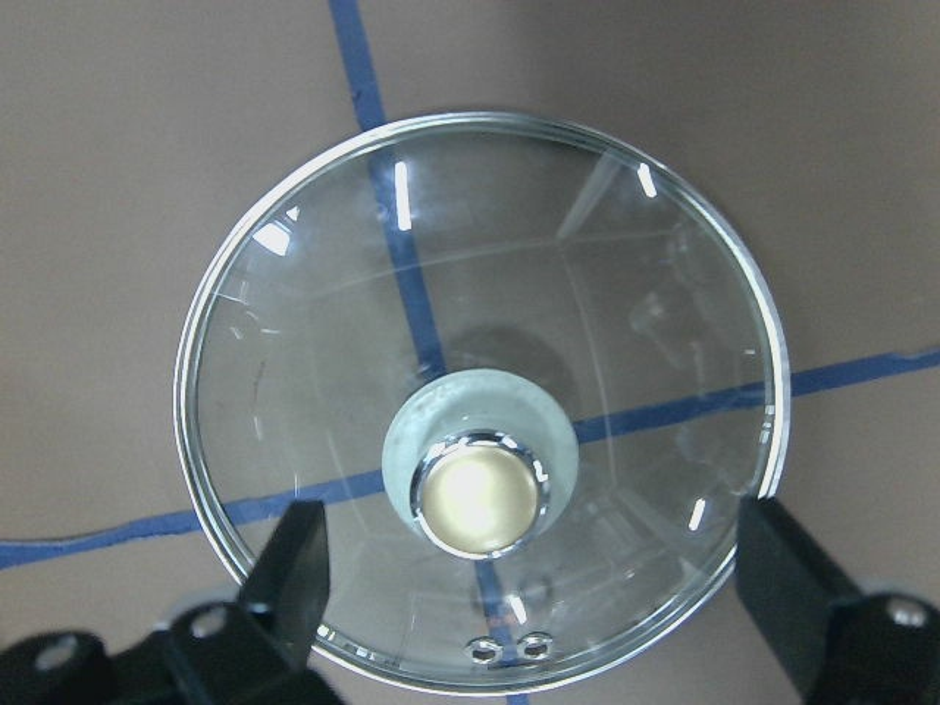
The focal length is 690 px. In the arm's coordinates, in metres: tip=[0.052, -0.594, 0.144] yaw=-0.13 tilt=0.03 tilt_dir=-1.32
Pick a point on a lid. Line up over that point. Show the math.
Lid: at (481, 334)
Where the gripper would land: (520, 430)
Error right in the picture ≈ -0.013 m
Error up in the picture ≈ 0.020 m
Picture right, in the arm's axes = (cos(yaw), sin(yaw)) = (cos(-0.13), sin(-0.13)) = (0.992, -0.130)
Picture up, in the arm's axes = (-sin(yaw), cos(yaw)) = (0.130, 0.992)
Move = error right · picture right + error up · picture up = -0.013 · (0.992, -0.130) + 0.020 · (0.130, 0.992) = (-0.010, 0.022) m
New position = tip + move = (0.052, -0.594) + (-0.010, 0.022) = (0.042, -0.572) m
Length of the move = √((-0.010)² + 0.022²) = 0.024 m
Lined up before moving (within 0.02 m)? 0.024 ≥ 0.02, so no
